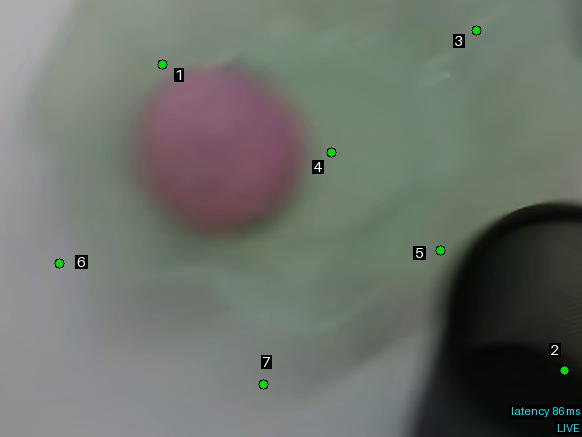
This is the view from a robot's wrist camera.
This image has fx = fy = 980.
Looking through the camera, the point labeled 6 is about 404 mm away.
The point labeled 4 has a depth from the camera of 426 mm.
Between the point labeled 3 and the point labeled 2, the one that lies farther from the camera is the point labeled 3.
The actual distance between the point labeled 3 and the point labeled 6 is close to 203 mm.
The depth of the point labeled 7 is 375 mm.
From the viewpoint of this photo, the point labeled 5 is 401 mm away.
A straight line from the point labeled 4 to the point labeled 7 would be 108 mm long.
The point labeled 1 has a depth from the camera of 415 mm.
